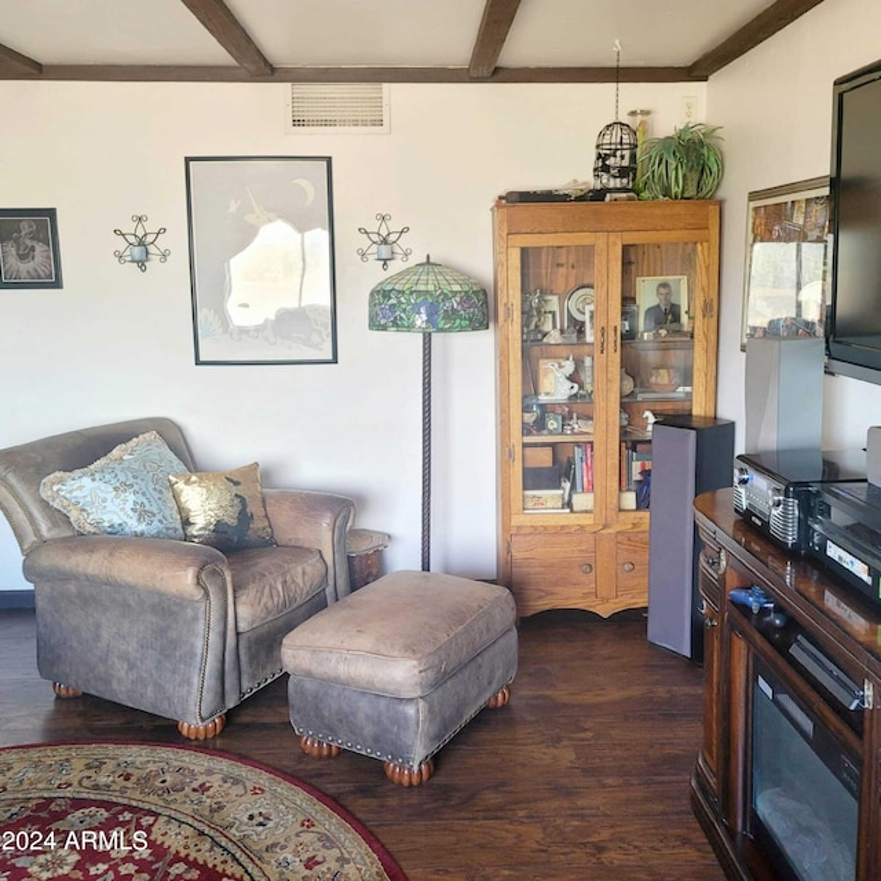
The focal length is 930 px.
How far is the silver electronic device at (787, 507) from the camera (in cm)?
202.3
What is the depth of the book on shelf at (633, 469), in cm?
385.7
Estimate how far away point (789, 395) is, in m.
2.303
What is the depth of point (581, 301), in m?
3.751
